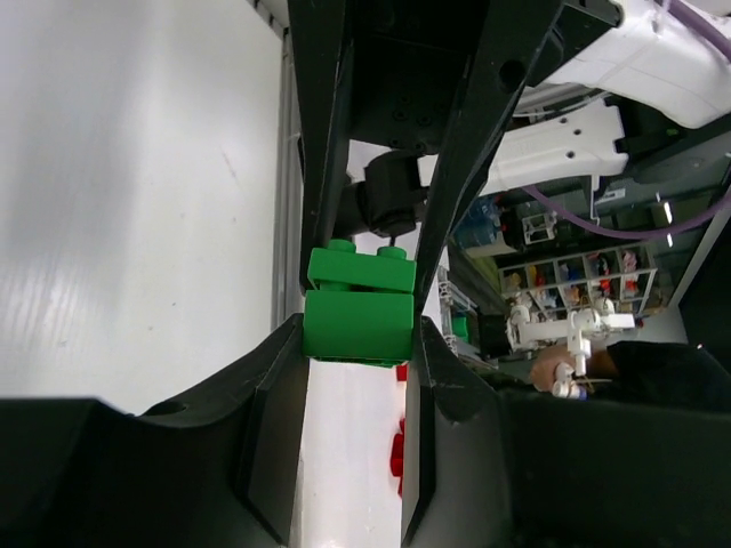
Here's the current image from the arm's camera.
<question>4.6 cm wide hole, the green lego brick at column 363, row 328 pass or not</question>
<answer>yes</answer>
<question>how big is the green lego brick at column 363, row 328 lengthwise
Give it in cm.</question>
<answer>3.1 cm</answer>
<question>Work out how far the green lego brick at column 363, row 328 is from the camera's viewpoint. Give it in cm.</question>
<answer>13.1 cm</answer>
